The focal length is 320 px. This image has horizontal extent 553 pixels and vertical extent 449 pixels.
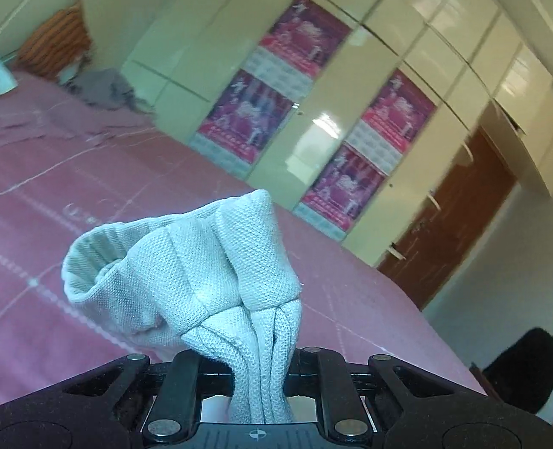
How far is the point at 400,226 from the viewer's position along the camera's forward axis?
82.92 inches

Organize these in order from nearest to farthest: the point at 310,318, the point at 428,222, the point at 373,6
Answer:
the point at 310,318, the point at 373,6, the point at 428,222

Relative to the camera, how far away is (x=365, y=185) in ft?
6.484

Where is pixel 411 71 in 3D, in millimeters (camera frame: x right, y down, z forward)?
(865, -998, 1768)

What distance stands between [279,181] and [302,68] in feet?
2.266

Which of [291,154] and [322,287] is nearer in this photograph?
[322,287]

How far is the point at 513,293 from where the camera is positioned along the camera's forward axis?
2.237 metres

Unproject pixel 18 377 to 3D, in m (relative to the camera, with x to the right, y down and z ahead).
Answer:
(-0.166, 0.093, 0.137)

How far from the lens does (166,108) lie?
1.641m

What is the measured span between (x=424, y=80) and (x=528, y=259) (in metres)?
1.861

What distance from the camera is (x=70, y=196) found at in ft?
1.217

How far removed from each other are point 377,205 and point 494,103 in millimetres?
1375

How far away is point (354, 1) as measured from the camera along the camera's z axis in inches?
61.64

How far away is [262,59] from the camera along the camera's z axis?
163.4 cm

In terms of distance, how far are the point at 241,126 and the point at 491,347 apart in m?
2.605

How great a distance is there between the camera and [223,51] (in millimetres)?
1586

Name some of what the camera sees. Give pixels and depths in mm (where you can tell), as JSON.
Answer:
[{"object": "orange striped pillow", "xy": [57, 40], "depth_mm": 640}, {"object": "bed", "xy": [1, 228], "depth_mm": 237}, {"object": "pale pants", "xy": [189, 271]}]

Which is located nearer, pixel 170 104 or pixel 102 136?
pixel 102 136
